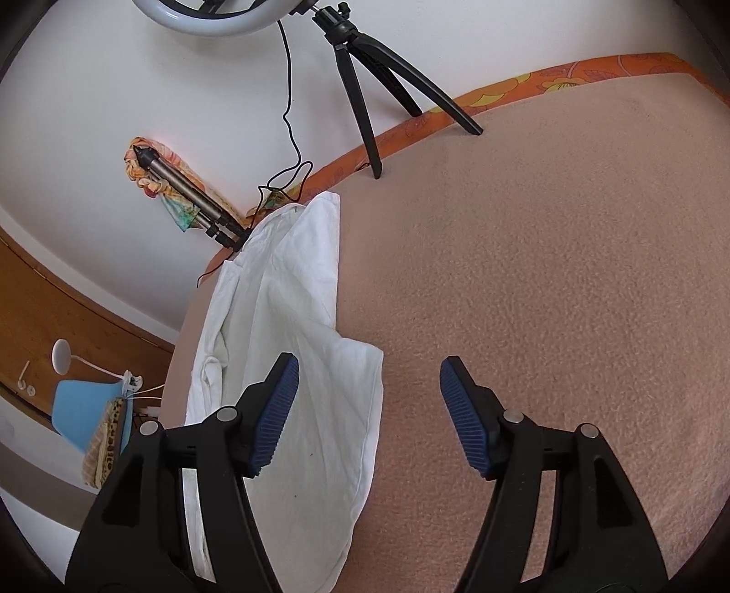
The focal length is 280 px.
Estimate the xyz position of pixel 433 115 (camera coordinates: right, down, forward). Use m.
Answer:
(0.088, -0.229, 0.308)

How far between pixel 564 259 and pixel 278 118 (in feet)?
1.386

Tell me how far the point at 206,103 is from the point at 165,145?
14.7 cm

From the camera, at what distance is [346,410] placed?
6.14 inches

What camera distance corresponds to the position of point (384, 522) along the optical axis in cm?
11.9

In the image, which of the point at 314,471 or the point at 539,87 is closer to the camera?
the point at 314,471

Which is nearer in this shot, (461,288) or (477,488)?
(477,488)

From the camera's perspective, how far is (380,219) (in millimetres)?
254

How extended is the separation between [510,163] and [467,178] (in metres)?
0.039

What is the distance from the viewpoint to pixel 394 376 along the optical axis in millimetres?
167

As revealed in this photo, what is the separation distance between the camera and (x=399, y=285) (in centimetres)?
20.0

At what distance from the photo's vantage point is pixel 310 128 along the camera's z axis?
380mm

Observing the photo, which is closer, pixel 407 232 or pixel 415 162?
pixel 407 232

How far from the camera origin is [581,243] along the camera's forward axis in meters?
0.125

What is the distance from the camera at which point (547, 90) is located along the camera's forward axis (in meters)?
0.201

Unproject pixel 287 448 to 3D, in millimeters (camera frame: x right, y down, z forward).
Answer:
(-58, 117, 183)

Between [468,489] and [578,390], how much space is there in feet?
0.229

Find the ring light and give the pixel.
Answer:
(354, 86)
